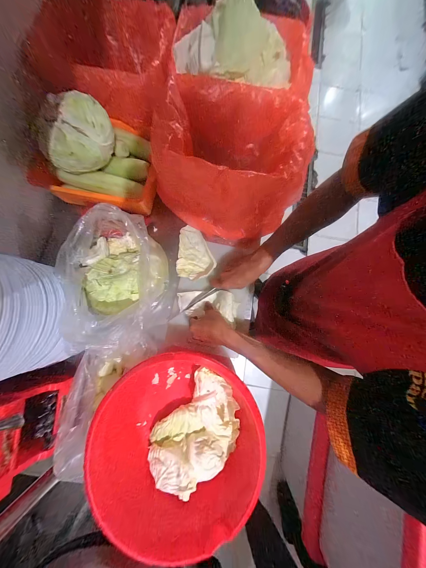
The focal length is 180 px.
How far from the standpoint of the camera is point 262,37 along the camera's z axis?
1.245ft

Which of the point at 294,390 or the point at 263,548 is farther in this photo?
the point at 263,548

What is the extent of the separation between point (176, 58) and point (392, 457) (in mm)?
794

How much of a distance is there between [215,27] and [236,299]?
585 mm

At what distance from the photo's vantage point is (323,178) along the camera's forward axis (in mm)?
2039

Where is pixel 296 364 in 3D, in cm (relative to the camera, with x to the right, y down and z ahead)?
(14.6, 14.1, 31.6)

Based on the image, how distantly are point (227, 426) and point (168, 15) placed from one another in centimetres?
92.0

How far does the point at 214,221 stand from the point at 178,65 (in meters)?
0.366

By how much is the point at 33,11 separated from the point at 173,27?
0.894 feet

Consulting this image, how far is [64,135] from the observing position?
36.5cm

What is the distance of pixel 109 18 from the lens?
1.403ft

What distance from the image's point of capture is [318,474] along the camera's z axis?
80.1 cm

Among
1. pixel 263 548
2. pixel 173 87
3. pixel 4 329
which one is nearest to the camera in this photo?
pixel 4 329

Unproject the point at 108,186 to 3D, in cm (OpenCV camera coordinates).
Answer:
(-26.2, -24.4, 45.1)

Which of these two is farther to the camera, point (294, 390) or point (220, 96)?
point (220, 96)

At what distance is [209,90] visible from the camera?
388 mm

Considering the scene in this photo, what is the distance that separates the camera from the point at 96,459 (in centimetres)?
34.3

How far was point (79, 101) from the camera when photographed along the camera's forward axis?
0.370 meters

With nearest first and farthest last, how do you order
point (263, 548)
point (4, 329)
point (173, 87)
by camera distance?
1. point (4, 329)
2. point (173, 87)
3. point (263, 548)

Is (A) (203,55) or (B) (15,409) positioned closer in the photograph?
(B) (15,409)

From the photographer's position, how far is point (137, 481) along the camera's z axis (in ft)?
1.169

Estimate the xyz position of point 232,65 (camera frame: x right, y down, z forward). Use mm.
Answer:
(40, -459, 376)

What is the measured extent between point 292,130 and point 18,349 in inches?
24.98
